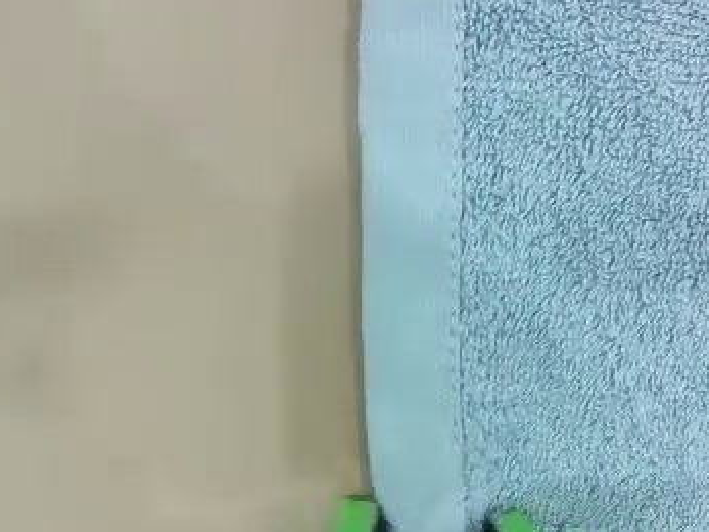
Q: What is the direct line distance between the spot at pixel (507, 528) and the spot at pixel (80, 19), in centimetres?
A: 13.0 centimetres.
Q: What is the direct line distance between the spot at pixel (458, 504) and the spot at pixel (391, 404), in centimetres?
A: 2.6 centimetres.
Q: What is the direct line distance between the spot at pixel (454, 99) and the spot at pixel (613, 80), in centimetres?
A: 2.9 centimetres.
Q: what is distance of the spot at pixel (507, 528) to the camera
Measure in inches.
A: 5.1 inches.
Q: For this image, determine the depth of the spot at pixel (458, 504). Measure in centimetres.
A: 14.5 centimetres.
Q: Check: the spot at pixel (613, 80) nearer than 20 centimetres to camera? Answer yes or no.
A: Yes.
